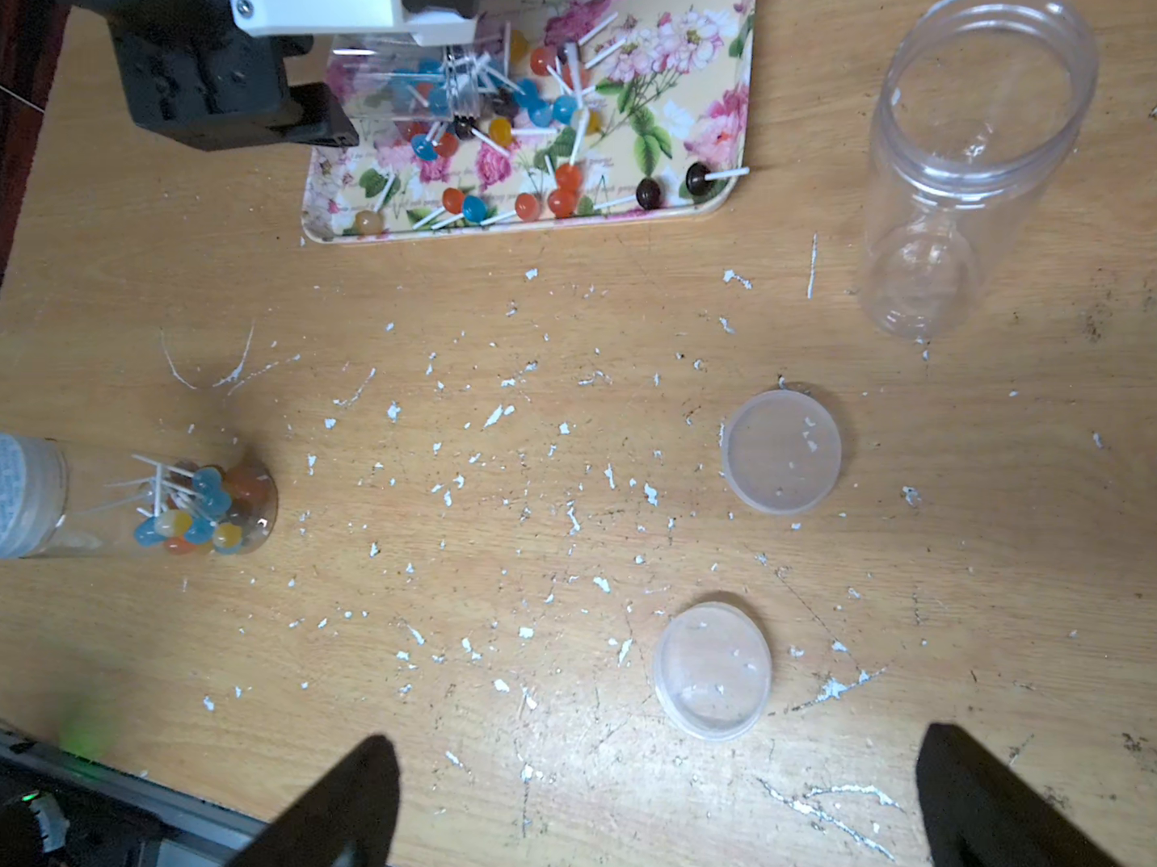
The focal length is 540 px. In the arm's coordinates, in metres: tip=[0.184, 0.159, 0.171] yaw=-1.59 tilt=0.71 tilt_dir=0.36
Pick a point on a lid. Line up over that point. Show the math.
Lid: pixel (6, 494)
Where the gripper would land: (762, 639)
Offset right in the image: about -0.321 m
Offset up in the image: about 0.057 m
Image right, in the arm's axes = (cos(yaw), sin(yaw)) = (cos(-1.59), sin(-1.59)) = (-0.019, -1.000)
Image up, in the arm's axes = (-sin(yaw), cos(yaw)) = (1.000, -0.019)
Move = offset right * image right + offset up * image up = -0.321 * (-0.019, -1.000) + 0.057 * (1.000, -0.019) = (0.063, 0.320) m
New position = tip + move = (0.184, 0.159) + (0.063, 0.320) = (0.247, 0.479) m
Distance to move = sqrt(0.063^2 + 0.320^2) = 0.326 m
Lined up already (within 0.02 m)? 0.326 >= 0.02, so no
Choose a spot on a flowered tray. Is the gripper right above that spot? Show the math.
Flowered tray: pixel (664, 98)
Where the gripper would land: (762, 639)
Offset right in the image: about -0.045 m
Offset up in the image: about 0.271 m
Image right, in the arm's axes = (cos(yaw), sin(yaw)) = (cos(-1.59), sin(-1.59)) = (-0.019, -1.000)
Image up, in the arm's axes = (-sin(yaw), cos(yaw)) = (1.000, -0.019)
Move = offset right * image right + offset up * image up = -0.045 * (-0.019, -1.000) + 0.271 * (1.000, -0.019) = (0.272, 0.040) m
New position = tip + move = (0.184, 0.159) + (0.272, 0.040) = (0.456, 0.199) m
Distance to move = sqrt(0.272^2 + 0.040^2) = 0.275 m
Lined up (within 0.02 m)? 0.275 >= 0.02, so no
